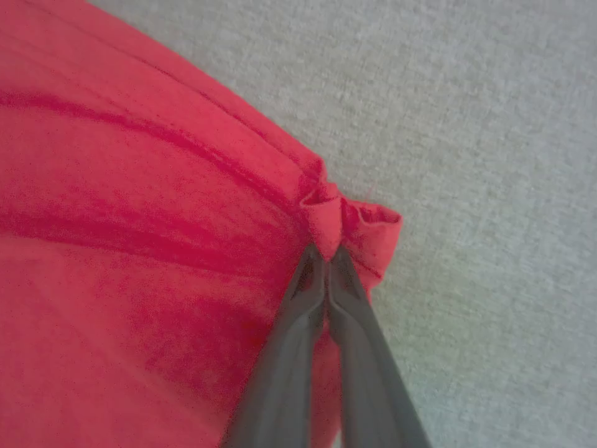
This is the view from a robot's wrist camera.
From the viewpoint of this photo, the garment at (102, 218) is 10.8 cm away.
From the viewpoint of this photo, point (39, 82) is 10.3 cm away.
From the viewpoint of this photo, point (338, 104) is 10.6 cm away.
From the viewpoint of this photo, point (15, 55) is 10.0 cm away.
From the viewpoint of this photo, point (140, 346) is 10.8 cm away.
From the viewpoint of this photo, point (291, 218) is 10.6 cm away.
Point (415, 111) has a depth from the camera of 10.7 cm.
